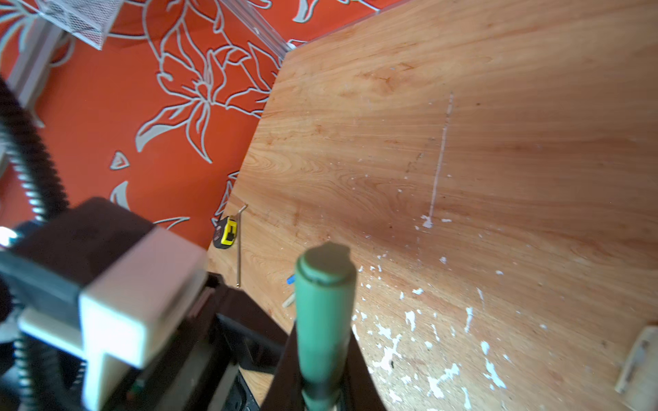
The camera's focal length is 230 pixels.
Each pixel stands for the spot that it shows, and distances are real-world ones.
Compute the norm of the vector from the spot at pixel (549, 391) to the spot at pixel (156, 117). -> Straight line: 78.3 cm.
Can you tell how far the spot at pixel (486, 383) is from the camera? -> That's 20.6 cm.
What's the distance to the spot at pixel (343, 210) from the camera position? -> 37.7 cm from the camera.
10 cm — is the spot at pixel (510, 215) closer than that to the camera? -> No.
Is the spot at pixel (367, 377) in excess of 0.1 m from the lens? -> No.
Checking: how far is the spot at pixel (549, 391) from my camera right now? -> 18.2 cm, roughly.
